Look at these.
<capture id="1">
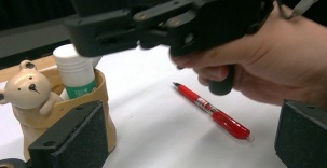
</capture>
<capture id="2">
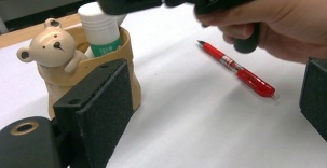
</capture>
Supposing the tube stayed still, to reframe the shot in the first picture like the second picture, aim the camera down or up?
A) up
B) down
B

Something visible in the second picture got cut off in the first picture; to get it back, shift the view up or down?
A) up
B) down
B

